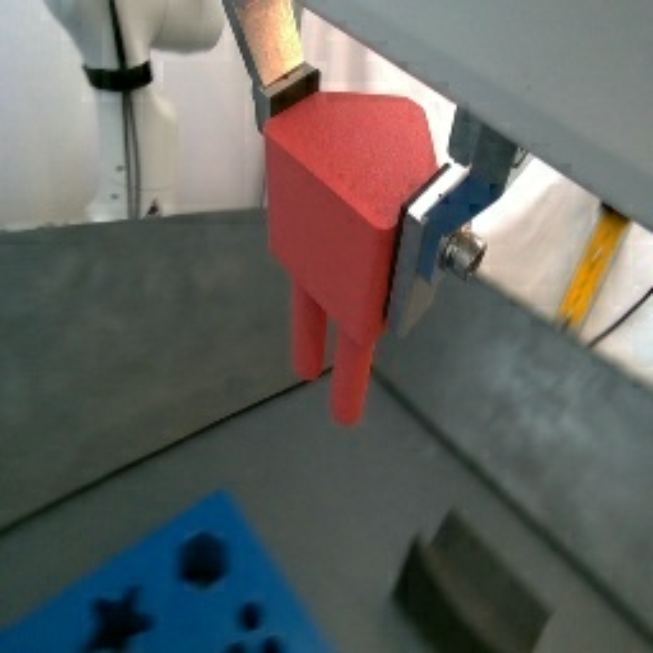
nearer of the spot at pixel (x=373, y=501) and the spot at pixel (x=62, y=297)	the spot at pixel (x=62, y=297)
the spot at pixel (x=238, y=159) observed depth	1.02 m
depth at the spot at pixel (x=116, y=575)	0.31 m
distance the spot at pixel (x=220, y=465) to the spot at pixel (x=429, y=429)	0.32 m
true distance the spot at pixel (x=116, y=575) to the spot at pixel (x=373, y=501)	0.29 m
